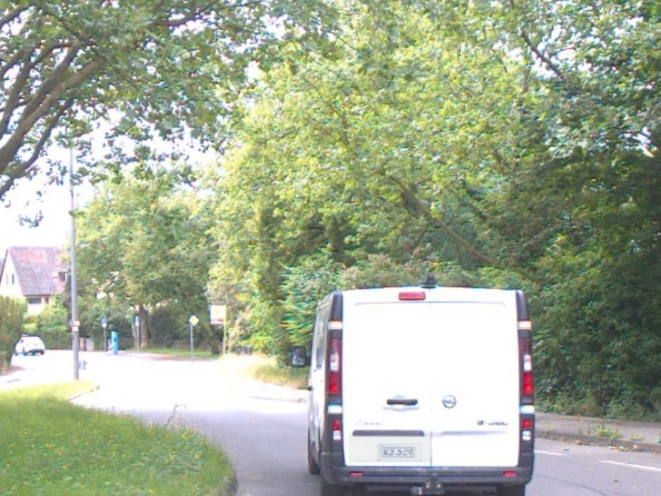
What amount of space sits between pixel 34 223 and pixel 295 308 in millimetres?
15104

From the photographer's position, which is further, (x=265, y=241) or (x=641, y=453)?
(x=265, y=241)

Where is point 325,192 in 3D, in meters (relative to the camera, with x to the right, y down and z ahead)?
(-0.16, -1.55, 42.82)

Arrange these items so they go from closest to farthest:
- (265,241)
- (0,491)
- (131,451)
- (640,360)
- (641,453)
(0,491) → (131,451) → (641,453) → (640,360) → (265,241)

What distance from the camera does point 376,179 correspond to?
37.2 meters

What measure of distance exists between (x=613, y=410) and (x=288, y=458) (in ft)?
31.0

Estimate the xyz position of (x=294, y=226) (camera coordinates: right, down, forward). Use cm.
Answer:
(-121, -67, 4857)

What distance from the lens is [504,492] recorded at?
1275 centimetres

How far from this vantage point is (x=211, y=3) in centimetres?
2390

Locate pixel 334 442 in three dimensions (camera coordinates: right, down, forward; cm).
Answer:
(3, 156, 1230)

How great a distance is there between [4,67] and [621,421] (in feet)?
45.0

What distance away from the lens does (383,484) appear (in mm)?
12588

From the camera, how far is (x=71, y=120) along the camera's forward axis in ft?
104

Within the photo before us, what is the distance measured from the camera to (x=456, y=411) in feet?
40.7

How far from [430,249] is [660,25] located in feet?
65.5

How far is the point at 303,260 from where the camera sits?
155ft

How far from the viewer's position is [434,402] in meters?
12.4

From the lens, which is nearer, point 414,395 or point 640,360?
point 414,395

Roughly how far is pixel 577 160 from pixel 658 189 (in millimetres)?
2099

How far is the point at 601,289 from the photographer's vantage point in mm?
27104

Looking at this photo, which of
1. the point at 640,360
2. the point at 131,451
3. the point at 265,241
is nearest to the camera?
the point at 131,451

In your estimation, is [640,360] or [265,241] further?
[265,241]

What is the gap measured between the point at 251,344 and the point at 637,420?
4919cm
